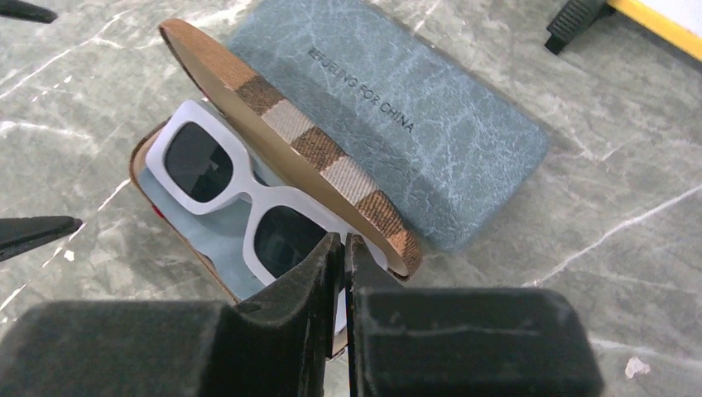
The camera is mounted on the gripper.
Which is the far one, the surface at [646, 169] or the surface at [271, 131]?

surface at [646, 169]

what depth is the surface at [424, 297] at
Give it in centimeters. Digits only.

3.4

which is deeper the surface at [64, 136] or the surface at [648, 137]

surface at [64, 136]

